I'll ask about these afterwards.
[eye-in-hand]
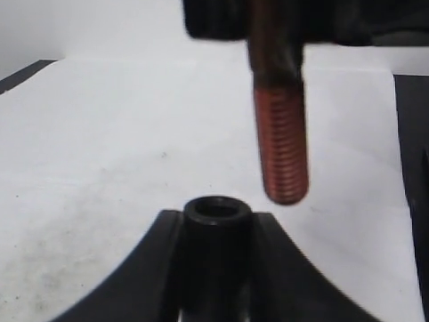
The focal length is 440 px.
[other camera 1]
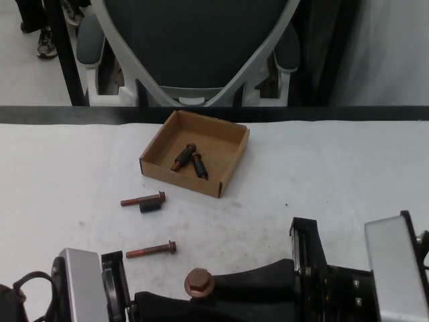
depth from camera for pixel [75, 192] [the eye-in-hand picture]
17.9 inches
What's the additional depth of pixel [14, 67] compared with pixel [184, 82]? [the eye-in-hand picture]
7.8 inches
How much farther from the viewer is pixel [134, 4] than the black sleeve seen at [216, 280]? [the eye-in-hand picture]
25.4 inches
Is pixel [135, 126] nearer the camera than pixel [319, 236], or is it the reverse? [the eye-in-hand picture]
pixel [319, 236]
